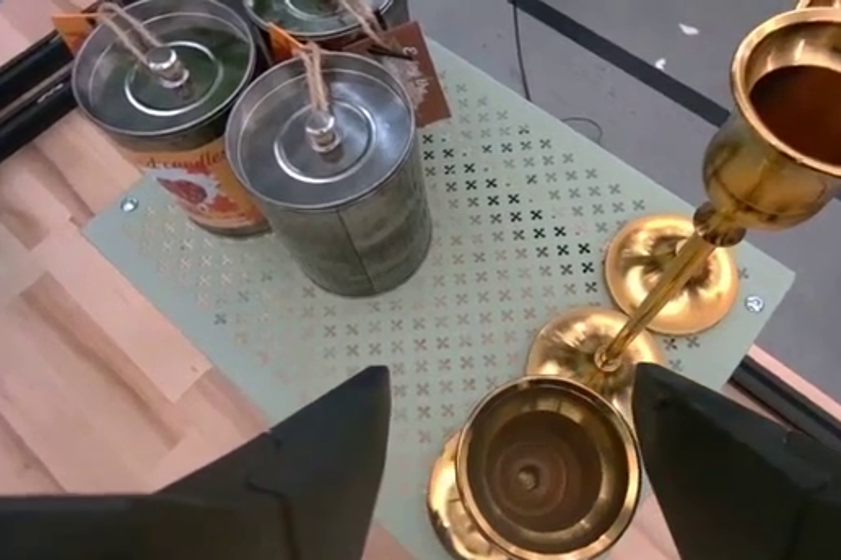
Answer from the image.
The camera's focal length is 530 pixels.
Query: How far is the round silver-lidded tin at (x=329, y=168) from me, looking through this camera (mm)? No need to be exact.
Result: About 207 millimeters.
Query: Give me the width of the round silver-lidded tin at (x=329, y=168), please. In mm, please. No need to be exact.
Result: Just about 69 millimeters.
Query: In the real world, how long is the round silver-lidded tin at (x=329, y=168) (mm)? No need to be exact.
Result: 113 millimeters, roughly.
